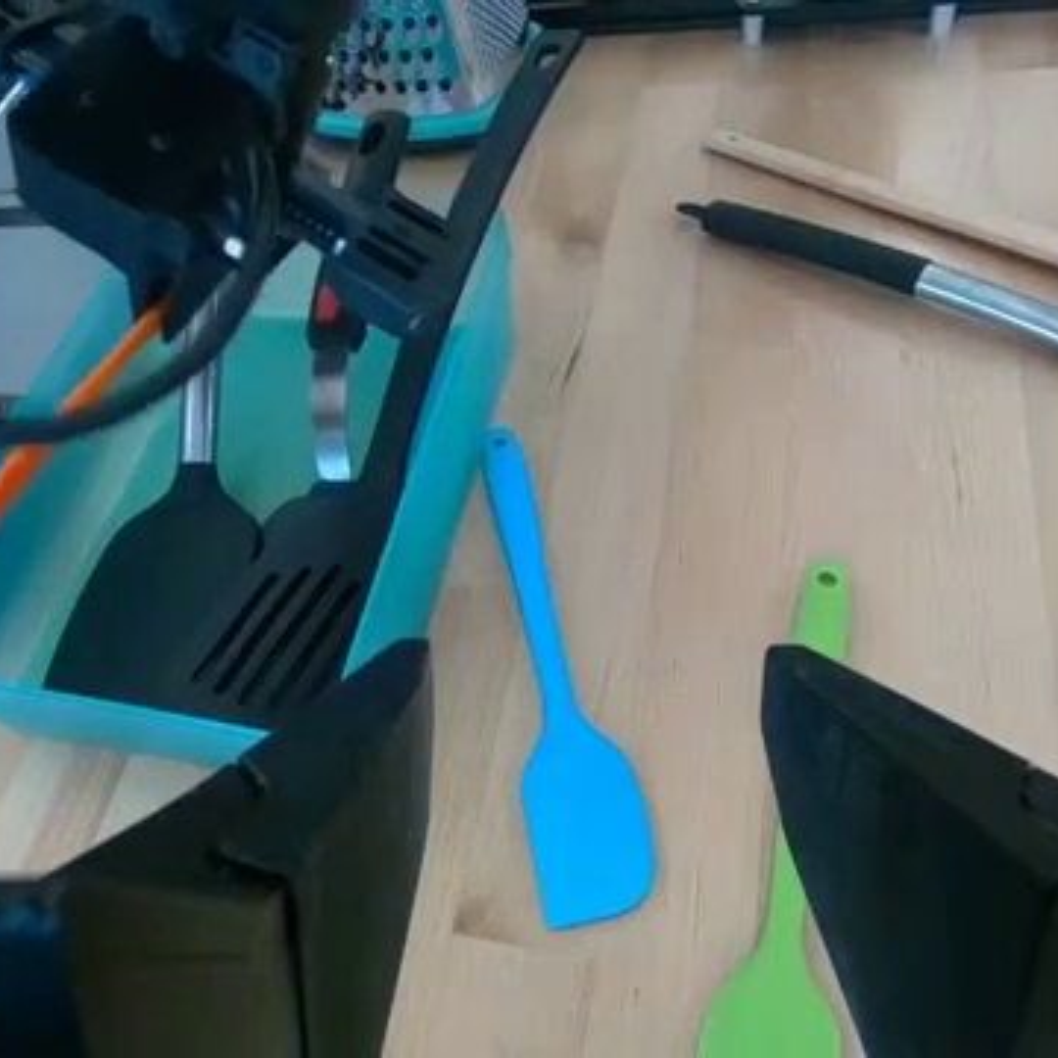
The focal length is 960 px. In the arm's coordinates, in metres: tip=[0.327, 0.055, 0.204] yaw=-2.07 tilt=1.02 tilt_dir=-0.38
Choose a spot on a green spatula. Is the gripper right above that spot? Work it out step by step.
Green spatula: pixel (768, 1015)
Spot straight below the gripper: (689, 1024)
Offset right in the image ~ 0.023 m
Offset up in the image ~ 0.001 m
Image right, in the arm's axes = (cos(yaw), sin(yaw)) = (cos(-2.07), sin(-2.07)) = (-0.479, -0.878)
Image up, in the arm's axes = (-sin(yaw), cos(yaw)) = (0.878, -0.479)
Move = offset right * image right + offset up * image up = 0.023 * (-0.479, -0.878) + 0.001 * (0.878, -0.479) = (-0.010, -0.021) m
Target = tip + move = (0.327, 0.055) + (-0.010, -0.021) = (0.317, 0.034) m
Distance to move = sqrt((-0.010)**2 + (-0.021)**2) = 0.023 m
Lined up (within 0.02 m)? 0.023 >= 0.02, so no
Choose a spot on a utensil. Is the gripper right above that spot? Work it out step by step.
Utensil: pixel (586, 806)
Spot straight below the gripper: (689, 1024)
Offset right in the image ~ -0.028 m
Offset up in the image ~ 0.066 m
Image right, in the arm's axes = (cos(yaw), sin(yaw)) = (cos(-2.07), sin(-2.07)) = (-0.479, -0.878)
Image up, in the arm's axes = (-sin(yaw), cos(yaw)) = (0.878, -0.479)
Move = offset right * image right + offset up * image up = -0.028 * (-0.479, -0.878) + 0.066 * (0.878, -0.479) = (0.071, -0.007) m
Target = tip + move = (0.327, 0.055) + (0.071, -0.007) = (0.398, 0.048) m
Distance to move = sqrt(0.071**2 + (-0.007)**2) = 0.071 m
Lined up (within 0.02 m)? 0.071 >= 0.02, so no
